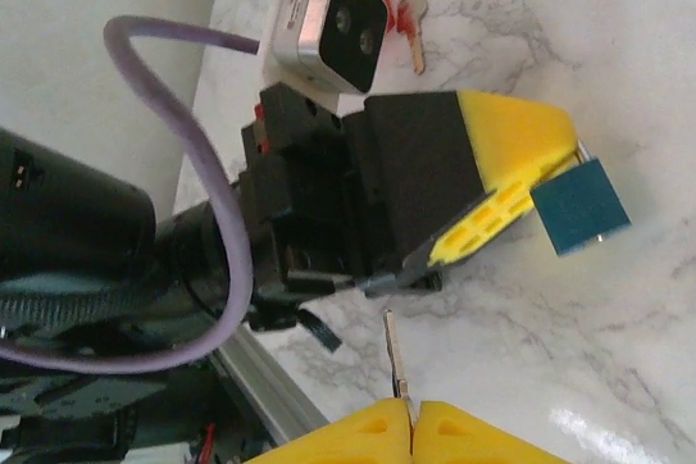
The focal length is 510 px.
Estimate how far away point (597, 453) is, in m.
0.168
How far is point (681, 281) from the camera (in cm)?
15.4
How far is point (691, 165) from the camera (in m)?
0.155
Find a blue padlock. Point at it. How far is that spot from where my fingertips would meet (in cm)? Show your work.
Where the fingertips would meet: pixel (410, 429), depth ≈ 9.3 cm
Blue padlock: pixel (581, 208), depth ≈ 16.1 cm
Forward = object depth − fingertip depth = 16.1 − 9.3 = 6.8 cm
Right of the fingertips ≈ 5.5 cm
Down from the fingertips ≈ -4.5 cm
Straight-line distance = √(forward² + right² + down²) = √(6.8² + 5.5² + (-4.5)²) = 9.8 cm
